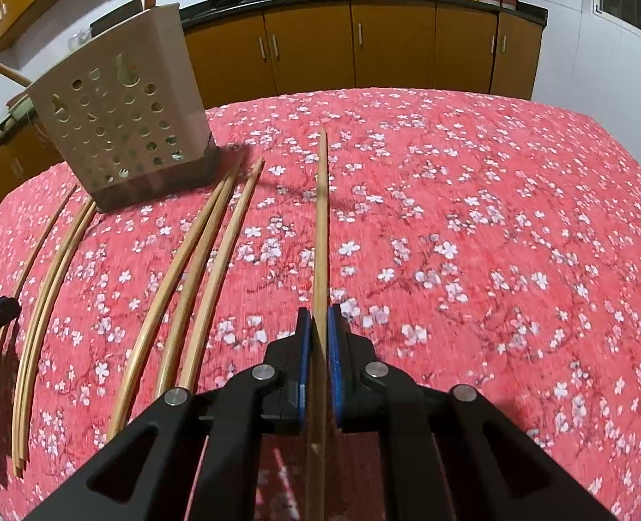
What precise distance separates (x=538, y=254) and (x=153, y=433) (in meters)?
0.202

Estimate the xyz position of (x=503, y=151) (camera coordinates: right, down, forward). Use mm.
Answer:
(168, -98, 209)

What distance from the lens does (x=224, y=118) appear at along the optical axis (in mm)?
281

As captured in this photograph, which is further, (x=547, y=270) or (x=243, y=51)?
(x=243, y=51)

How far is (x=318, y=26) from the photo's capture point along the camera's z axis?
92.1 centimetres

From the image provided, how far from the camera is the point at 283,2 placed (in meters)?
0.808

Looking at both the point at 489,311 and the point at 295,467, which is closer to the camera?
the point at 295,467

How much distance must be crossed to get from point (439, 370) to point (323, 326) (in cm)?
5.6

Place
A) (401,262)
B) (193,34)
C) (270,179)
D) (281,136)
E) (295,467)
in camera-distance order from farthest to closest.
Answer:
(193,34) > (281,136) > (270,179) > (401,262) > (295,467)

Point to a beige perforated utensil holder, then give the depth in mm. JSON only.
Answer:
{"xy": [117, 130], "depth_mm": 152}

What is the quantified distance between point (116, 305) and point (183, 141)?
0.123 m

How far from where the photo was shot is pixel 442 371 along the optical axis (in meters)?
0.110

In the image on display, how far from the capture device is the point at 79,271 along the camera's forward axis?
16.4 centimetres

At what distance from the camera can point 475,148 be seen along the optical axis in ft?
0.697

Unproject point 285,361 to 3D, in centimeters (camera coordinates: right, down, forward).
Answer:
(-1.1, 3.3, 8.7)

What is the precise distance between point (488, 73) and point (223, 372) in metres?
1.726

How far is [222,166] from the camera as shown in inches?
8.65

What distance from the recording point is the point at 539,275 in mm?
130
